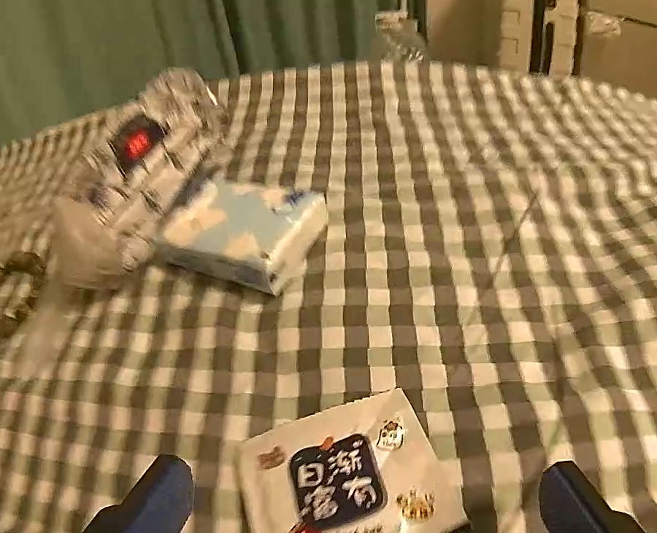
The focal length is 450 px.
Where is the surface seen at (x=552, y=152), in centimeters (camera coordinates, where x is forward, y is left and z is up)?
(24.7, -13.5, 7.5)

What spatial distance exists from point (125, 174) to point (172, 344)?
9.4 centimetres

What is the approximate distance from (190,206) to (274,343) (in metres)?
0.088

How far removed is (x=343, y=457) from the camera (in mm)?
135

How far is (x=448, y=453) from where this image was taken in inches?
5.12

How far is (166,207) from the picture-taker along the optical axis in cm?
22.9

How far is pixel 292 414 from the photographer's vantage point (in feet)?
0.509

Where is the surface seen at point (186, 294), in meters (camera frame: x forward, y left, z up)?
(0.204, 0.067, -0.012)

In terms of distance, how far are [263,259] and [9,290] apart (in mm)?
191

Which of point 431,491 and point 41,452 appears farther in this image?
point 41,452

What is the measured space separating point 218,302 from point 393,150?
0.455 ft

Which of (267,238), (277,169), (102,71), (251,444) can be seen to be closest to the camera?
(251,444)

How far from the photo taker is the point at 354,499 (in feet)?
0.402

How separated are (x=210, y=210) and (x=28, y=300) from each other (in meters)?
0.132

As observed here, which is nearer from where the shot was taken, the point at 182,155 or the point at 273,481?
the point at 273,481

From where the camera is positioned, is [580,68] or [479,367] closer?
[479,367]

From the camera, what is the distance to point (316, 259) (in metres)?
0.205

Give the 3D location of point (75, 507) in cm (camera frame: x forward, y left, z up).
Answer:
(13.8, 10.3, -9.0)

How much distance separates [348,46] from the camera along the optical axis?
1.786 metres

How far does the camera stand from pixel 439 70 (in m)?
0.319

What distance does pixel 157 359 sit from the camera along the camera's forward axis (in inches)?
7.16

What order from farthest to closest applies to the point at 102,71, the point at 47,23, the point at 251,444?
the point at 102,71, the point at 47,23, the point at 251,444

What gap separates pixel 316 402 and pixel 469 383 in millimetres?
55
